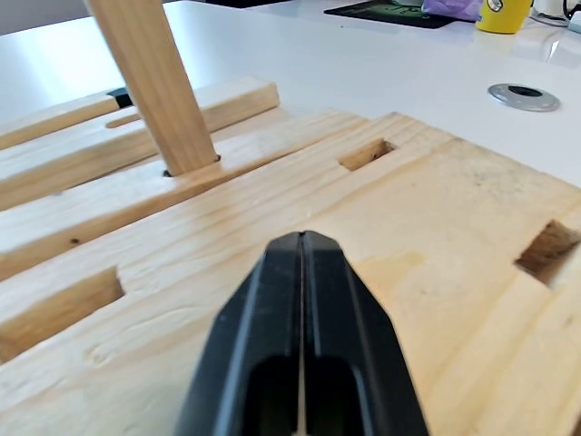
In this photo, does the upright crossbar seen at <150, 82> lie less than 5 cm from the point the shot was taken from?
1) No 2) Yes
1
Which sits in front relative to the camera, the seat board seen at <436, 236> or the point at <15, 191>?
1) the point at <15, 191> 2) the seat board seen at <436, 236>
2
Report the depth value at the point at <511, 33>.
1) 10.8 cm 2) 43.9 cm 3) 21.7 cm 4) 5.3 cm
2
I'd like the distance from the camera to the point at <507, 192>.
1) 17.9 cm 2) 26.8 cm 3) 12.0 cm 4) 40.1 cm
3
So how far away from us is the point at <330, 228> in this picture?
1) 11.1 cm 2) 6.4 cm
1
